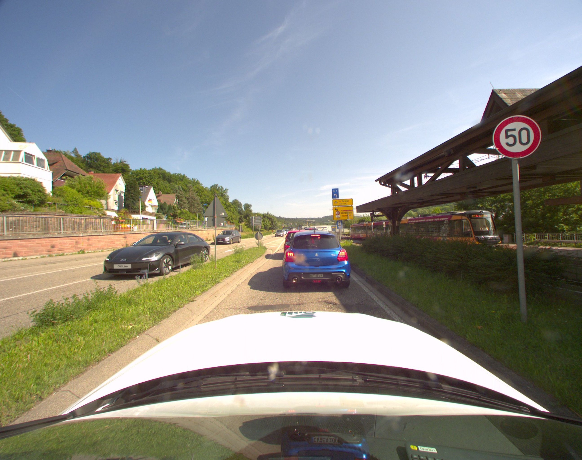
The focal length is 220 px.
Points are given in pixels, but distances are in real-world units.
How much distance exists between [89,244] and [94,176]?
17647mm

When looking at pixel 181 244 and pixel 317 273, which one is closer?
pixel 317 273

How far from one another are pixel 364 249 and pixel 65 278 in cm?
1230

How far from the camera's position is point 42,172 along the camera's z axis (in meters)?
24.3

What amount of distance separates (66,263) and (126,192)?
166ft

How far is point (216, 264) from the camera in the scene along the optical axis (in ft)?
27.4

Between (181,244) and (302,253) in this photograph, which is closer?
(302,253)

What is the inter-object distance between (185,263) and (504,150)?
9.82 m

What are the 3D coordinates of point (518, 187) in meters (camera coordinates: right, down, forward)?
(7.35, -1.35, 7.17)

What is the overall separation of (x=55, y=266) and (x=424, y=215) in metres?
29.1

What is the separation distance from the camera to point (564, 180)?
20.2 ft

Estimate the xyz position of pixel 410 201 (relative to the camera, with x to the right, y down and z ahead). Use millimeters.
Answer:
(5226, -1224, 9879)

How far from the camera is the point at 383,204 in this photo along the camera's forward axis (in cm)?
1083

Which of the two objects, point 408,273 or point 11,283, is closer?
point 408,273

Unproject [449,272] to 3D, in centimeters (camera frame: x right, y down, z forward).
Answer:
(419, 116, 591)

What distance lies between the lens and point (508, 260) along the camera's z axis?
4.22 metres

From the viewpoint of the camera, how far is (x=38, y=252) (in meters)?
12.1

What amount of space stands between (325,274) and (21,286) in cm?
881

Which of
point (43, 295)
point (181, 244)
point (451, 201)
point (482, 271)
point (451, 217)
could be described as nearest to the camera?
point (482, 271)

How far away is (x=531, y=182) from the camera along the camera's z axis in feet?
20.6

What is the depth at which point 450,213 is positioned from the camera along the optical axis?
20.1 metres

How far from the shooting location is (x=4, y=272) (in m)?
8.45

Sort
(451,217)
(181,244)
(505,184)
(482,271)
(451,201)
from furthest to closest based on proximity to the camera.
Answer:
(451,217) > (451,201) > (181,244) > (505,184) > (482,271)
